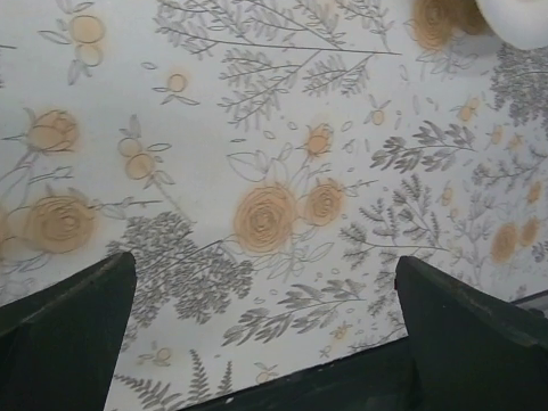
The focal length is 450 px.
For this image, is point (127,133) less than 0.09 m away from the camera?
no
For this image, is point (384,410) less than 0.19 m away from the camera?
no
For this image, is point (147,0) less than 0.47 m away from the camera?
yes
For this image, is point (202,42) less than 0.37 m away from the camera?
yes
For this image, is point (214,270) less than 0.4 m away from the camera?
yes
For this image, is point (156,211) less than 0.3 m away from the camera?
yes
